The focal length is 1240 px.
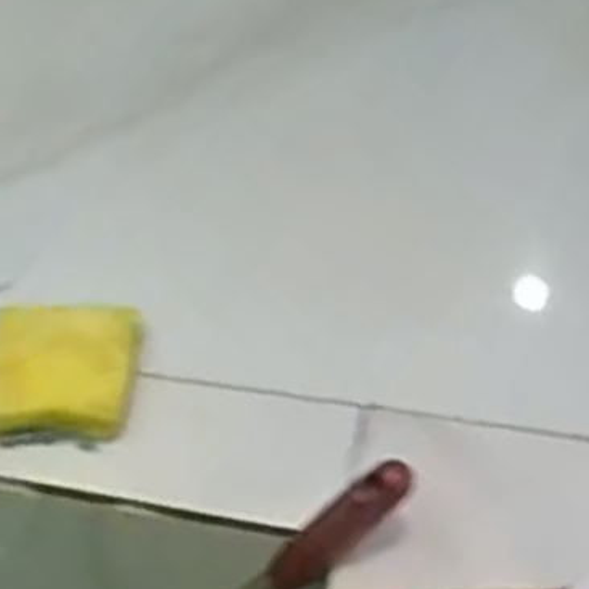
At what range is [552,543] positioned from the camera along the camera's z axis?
549mm

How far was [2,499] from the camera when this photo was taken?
1.954 feet

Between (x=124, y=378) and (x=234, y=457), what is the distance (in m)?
0.067

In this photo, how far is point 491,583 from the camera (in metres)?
0.550

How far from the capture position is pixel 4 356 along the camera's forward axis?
24.39 inches

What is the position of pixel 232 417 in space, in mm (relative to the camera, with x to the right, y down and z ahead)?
(-31, 61, 609)

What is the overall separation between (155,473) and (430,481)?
5.12 inches

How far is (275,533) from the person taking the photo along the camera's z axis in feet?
1.874

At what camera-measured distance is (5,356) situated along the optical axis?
2.032 feet

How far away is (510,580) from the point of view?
0.549 m

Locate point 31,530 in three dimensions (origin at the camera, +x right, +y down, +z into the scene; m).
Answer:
(-0.130, 0.116, 0.607)

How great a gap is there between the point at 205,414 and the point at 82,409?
0.060 metres

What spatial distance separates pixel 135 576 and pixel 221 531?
0.062 metres

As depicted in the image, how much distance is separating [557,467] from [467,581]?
69 mm

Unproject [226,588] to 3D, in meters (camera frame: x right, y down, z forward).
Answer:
(-0.033, 0.140, 0.591)

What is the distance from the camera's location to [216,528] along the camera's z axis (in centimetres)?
57.5

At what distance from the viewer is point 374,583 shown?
55.7cm
